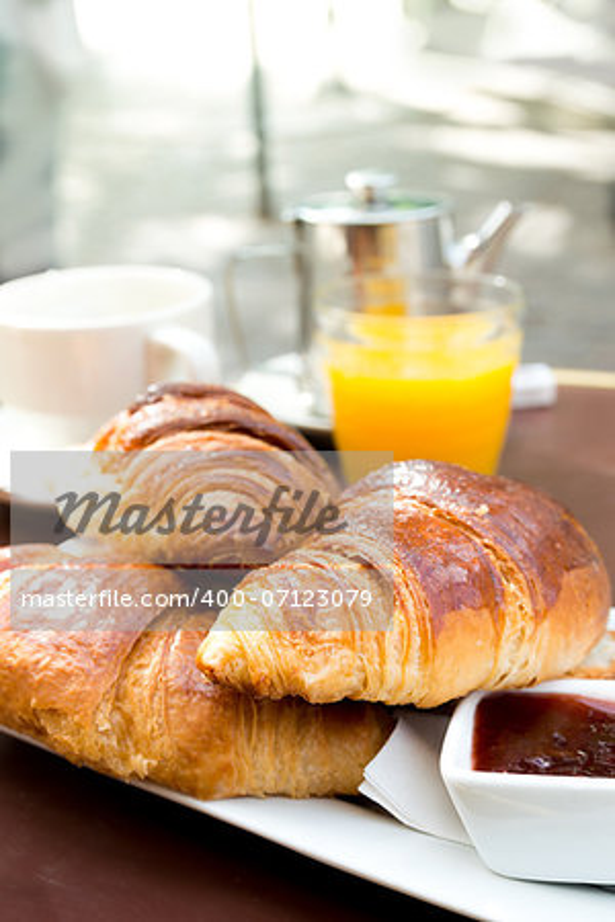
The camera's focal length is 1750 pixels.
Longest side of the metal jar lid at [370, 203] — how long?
3.1 inches.
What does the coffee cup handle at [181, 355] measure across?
1.2 inches.
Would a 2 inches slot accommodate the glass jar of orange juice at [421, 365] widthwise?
Nope.
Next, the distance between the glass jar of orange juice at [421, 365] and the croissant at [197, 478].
6.1 inches.
